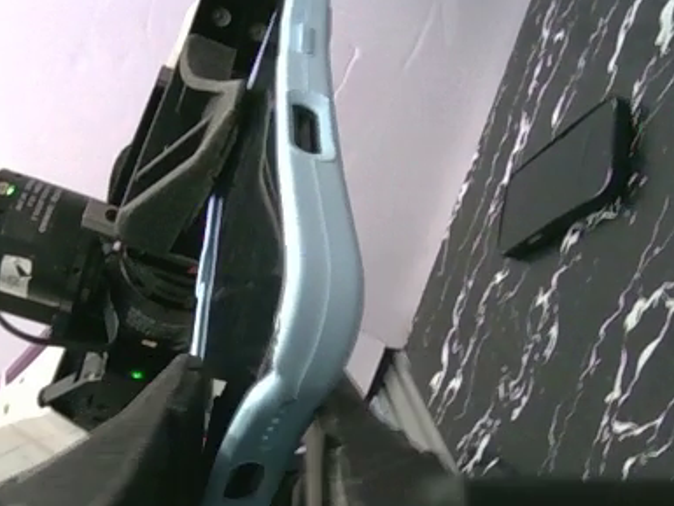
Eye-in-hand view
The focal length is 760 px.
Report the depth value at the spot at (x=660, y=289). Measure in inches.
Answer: Maybe 16.8in.
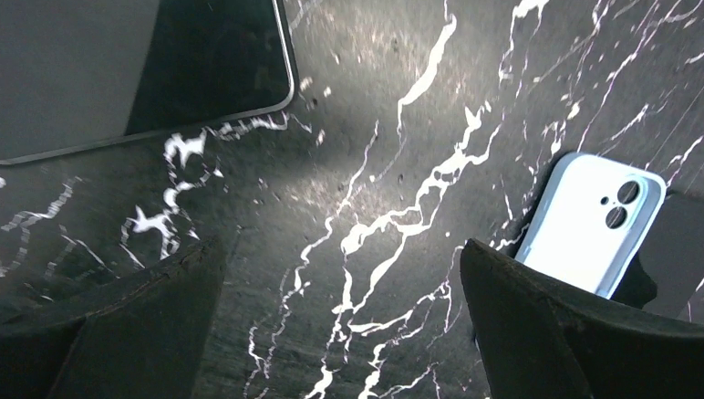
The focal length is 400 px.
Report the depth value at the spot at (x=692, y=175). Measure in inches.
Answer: Maybe 10.1in.
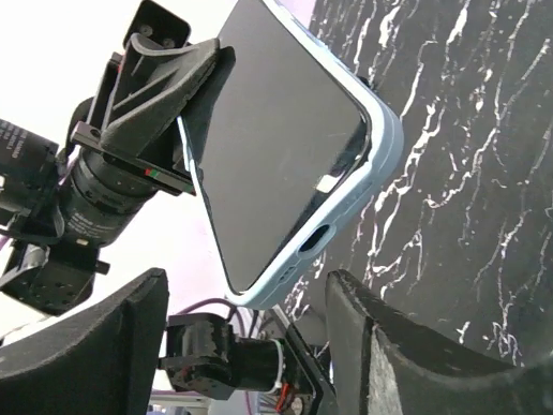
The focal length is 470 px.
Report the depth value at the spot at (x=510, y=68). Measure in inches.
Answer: Maybe 12.7in.
